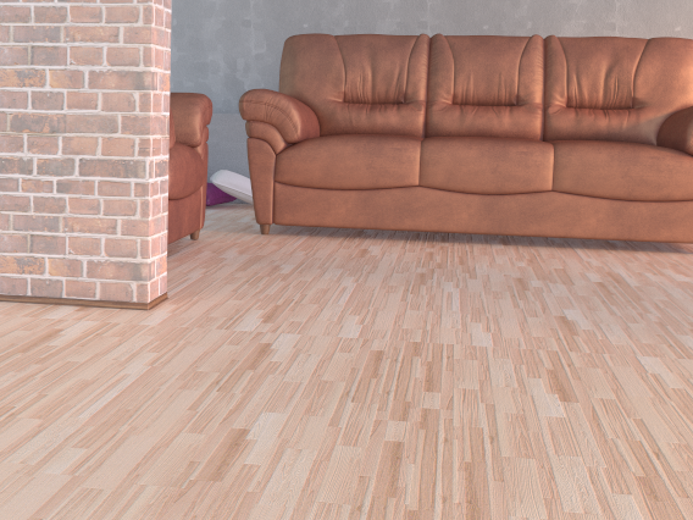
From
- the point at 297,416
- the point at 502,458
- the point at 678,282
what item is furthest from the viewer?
the point at 678,282

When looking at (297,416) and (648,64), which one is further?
(648,64)

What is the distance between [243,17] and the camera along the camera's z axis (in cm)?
646

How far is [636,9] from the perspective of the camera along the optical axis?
6.25 metres

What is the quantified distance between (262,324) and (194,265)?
1.06 m

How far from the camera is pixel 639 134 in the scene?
522 cm

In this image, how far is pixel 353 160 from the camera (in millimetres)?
4746

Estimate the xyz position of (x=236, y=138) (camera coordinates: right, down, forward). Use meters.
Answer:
(-0.66, -0.72, 6.39)

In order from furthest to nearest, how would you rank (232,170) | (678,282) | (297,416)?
(232,170) → (678,282) → (297,416)

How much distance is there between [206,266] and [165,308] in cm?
83

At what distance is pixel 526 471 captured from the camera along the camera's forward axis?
69.2 inches

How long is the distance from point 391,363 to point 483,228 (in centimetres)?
237

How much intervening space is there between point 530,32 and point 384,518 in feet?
17.0

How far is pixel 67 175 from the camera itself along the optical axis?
116 inches

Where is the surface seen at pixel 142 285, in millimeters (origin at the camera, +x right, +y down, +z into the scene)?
(-565, 70, 2958)

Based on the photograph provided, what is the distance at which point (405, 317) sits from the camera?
9.88 ft

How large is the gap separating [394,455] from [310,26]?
4948 mm

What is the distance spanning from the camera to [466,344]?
2.70 meters

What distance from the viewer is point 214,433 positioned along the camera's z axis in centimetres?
187

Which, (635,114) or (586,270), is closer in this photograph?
(586,270)

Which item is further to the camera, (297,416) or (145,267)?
(145,267)

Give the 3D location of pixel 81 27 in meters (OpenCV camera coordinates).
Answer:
(-0.72, -0.63, 2.88)

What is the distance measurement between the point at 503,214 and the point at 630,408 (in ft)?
8.56
